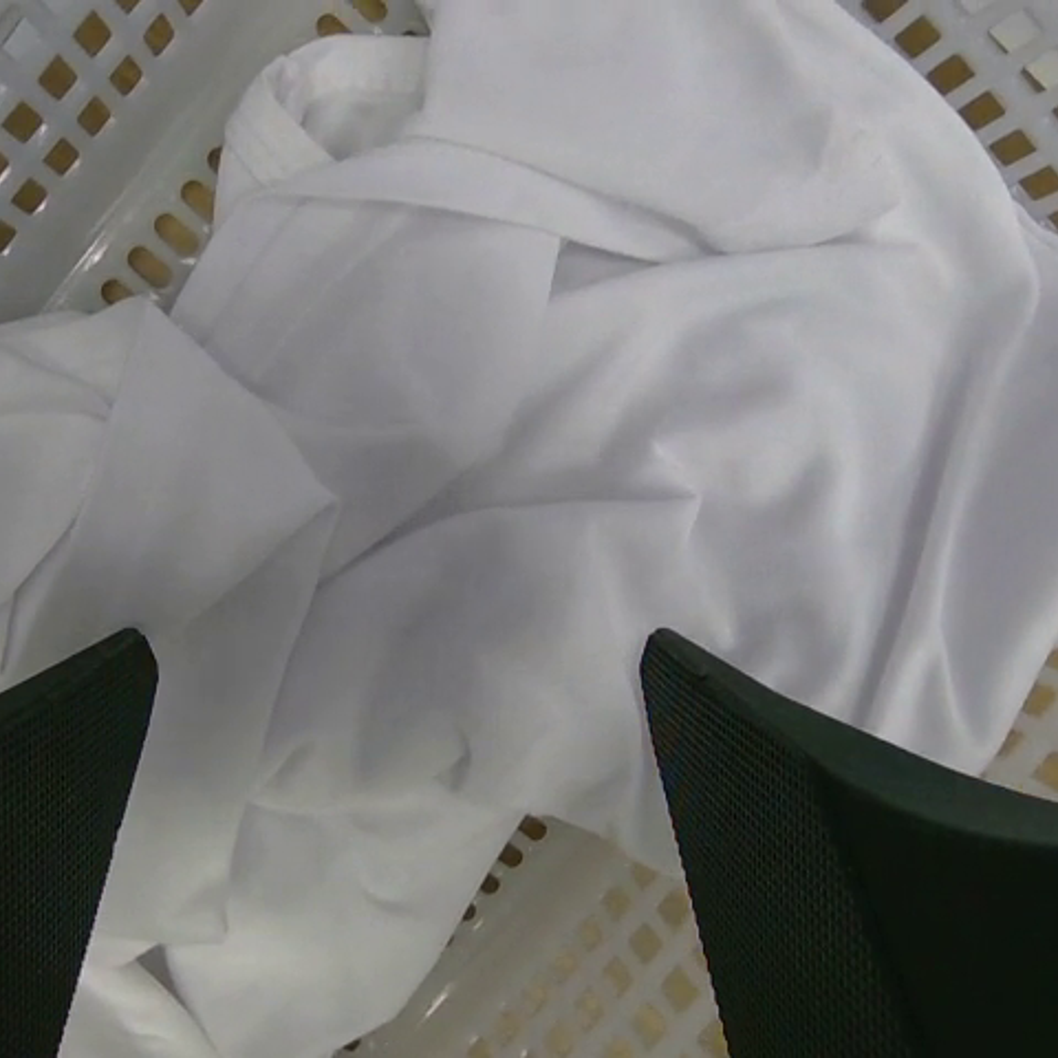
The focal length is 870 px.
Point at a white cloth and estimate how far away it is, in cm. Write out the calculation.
Location: (640, 340)
Endpoints: (271, 70), (603, 831)
Apparent size = √((603 − 271)² + (831 − 70)²) = 830 px
Real size ≈ 17.9 cm
Depth = focal length × real size ÷ apparent size = 870 × 17.9 ÷ 830 = 18.8 cm
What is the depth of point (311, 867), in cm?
18.7
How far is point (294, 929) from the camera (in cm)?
19.0
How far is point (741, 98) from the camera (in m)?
0.17
